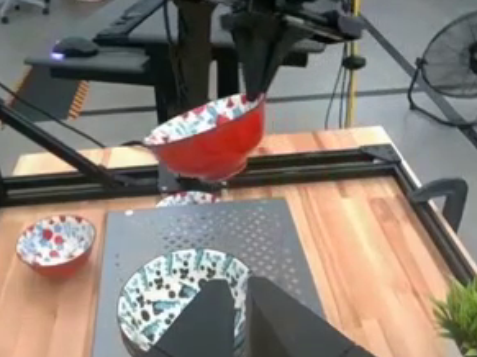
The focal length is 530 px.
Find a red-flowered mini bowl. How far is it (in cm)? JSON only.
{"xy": [53, 248], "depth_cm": 83.5}
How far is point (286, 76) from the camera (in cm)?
329.6
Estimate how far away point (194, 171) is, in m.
0.530
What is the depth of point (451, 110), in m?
2.830
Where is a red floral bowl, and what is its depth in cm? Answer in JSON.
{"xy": [202, 143], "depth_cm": 51.1}
